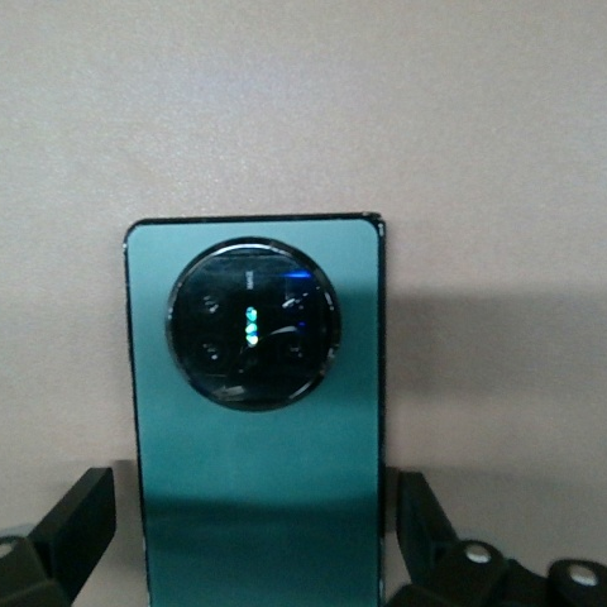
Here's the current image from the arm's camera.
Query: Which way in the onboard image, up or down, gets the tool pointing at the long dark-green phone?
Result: up
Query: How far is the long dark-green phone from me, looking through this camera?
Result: 13.9 centimeters
